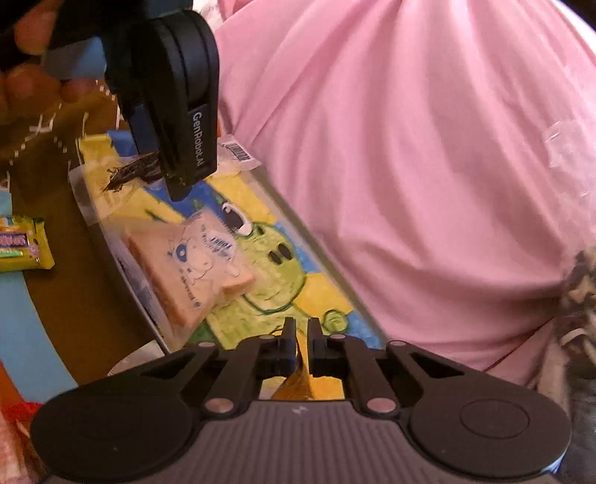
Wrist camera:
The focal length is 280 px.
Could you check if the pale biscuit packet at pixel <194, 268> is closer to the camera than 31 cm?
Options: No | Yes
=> Yes
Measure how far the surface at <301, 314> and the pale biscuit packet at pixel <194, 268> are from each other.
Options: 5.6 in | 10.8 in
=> 5.6 in
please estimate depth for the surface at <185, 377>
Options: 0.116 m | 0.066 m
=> 0.066 m
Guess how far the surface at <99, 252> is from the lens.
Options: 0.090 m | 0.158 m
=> 0.158 m
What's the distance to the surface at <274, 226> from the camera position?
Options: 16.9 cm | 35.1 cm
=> 35.1 cm
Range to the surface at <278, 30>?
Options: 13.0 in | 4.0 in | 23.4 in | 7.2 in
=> 13.0 in
